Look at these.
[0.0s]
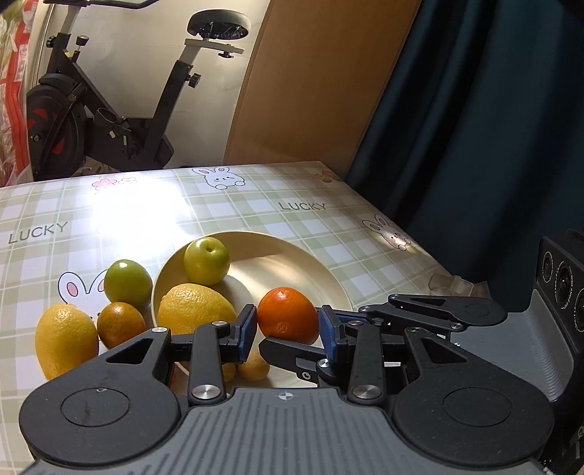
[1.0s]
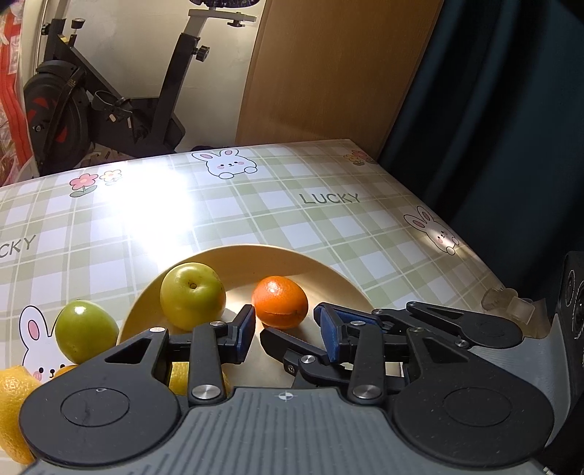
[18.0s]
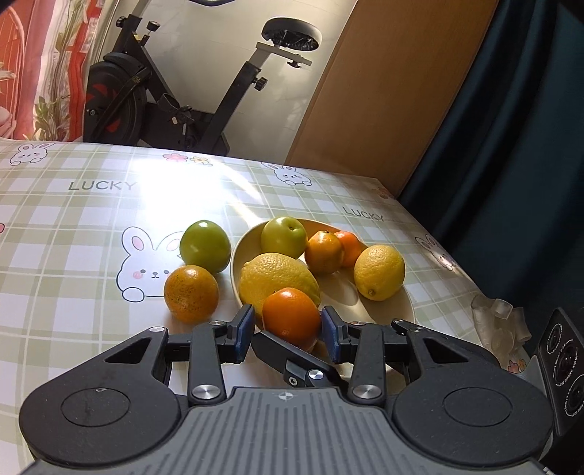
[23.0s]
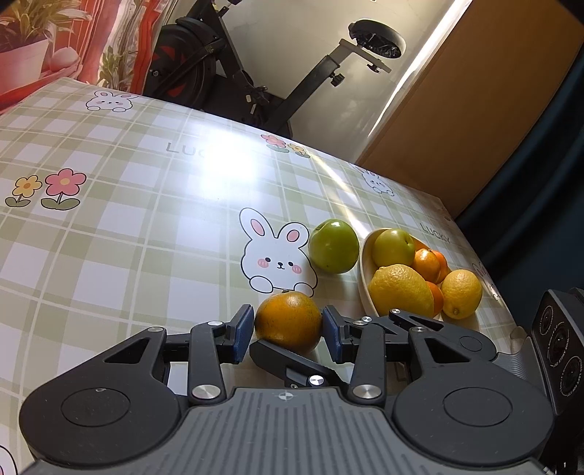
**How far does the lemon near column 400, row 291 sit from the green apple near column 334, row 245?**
Roughly 6.5 centimeters.

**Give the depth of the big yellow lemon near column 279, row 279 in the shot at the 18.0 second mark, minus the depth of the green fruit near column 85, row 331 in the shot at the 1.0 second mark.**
6.8 centimeters.

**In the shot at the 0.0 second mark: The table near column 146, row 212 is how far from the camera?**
Roughly 32.3 centimeters.

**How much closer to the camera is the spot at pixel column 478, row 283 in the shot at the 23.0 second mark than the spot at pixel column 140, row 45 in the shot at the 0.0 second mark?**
56.5 centimeters.

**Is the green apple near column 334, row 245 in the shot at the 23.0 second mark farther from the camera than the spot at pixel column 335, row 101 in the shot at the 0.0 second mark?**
Nope.

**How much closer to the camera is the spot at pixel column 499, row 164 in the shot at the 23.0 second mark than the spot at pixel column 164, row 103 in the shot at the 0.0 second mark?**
26.0 centimeters.

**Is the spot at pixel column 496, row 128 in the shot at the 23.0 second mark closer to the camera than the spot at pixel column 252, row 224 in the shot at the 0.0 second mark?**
Nope.

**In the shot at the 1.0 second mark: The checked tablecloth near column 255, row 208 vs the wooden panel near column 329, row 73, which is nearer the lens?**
The checked tablecloth.

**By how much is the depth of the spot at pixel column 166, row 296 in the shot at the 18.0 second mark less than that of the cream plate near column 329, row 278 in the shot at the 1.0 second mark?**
4.1 centimeters.

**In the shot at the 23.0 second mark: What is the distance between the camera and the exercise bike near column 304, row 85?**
Roughly 83.2 centimeters.

